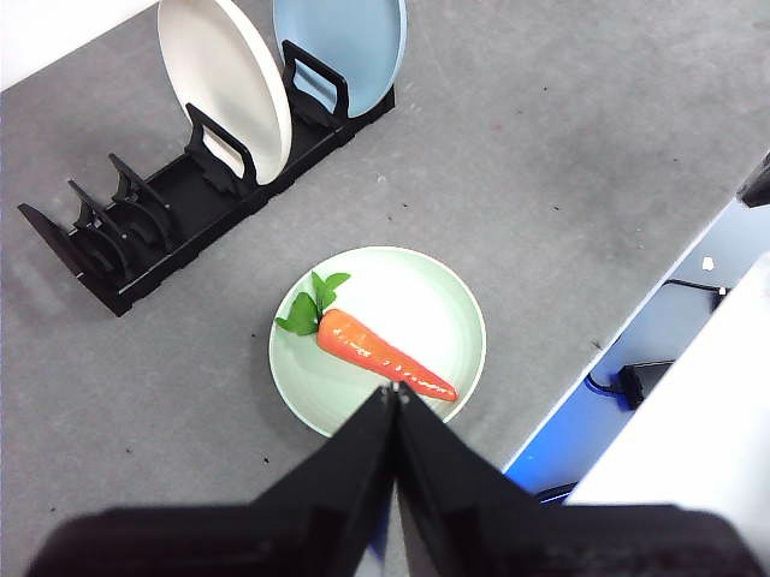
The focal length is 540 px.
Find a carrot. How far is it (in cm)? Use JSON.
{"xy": [343, 337], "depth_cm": 50.1}
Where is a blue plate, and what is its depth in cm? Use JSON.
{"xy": [356, 36], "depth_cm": 62.2}
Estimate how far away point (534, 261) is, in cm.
57.3
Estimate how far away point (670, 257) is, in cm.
56.9
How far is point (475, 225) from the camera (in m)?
0.598
